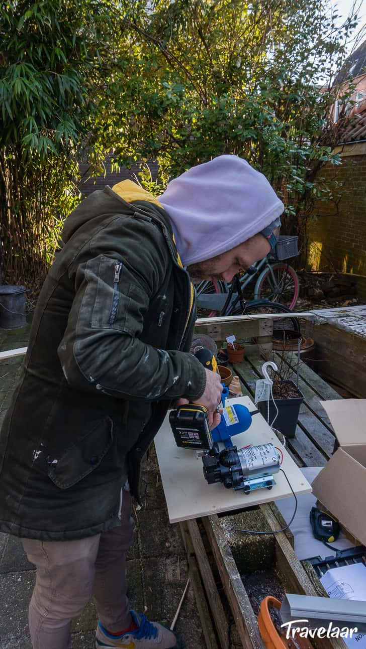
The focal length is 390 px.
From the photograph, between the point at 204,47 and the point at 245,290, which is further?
the point at 245,290

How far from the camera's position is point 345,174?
654cm

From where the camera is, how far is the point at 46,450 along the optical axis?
105 cm

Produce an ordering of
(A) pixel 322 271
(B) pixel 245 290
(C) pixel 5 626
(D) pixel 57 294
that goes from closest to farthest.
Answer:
(D) pixel 57 294 < (C) pixel 5 626 < (B) pixel 245 290 < (A) pixel 322 271

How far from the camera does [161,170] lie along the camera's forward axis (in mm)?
5520

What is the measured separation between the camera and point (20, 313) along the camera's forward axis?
5.25m

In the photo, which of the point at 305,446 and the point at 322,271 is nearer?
the point at 305,446

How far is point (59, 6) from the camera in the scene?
4.19m

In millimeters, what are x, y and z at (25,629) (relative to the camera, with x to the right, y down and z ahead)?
(-673, 1305, 1658)

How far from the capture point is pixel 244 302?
14.9ft

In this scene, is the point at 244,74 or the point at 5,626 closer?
the point at 5,626

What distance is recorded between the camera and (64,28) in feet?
14.7

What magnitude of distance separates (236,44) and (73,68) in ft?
6.81

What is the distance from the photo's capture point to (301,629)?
3.25 feet

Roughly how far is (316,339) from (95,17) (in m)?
4.58

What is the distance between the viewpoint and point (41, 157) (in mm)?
4801

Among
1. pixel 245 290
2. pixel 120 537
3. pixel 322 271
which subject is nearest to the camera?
pixel 120 537

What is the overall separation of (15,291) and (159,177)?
8.49 ft

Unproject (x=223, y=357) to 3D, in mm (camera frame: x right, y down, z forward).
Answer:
(372, 300, 3568)

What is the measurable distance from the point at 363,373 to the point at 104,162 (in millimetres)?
6959

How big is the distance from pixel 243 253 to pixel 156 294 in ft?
1.12

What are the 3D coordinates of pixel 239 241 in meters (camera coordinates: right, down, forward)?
(0.17, -0.24, 1.15)

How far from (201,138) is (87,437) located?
4.51 meters
